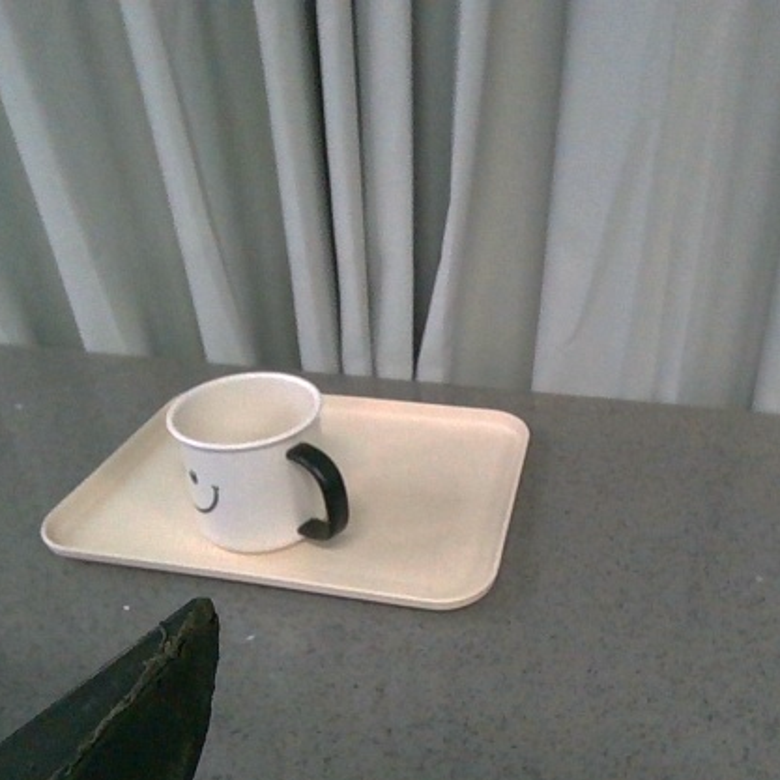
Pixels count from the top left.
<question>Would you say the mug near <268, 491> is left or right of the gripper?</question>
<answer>Left.</answer>
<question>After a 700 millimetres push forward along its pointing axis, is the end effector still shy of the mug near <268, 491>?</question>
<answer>No.</answer>
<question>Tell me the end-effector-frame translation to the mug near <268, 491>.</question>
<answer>Left: 128 millimetres / down: 171 millimetres / forward: 300 millimetres.</answer>
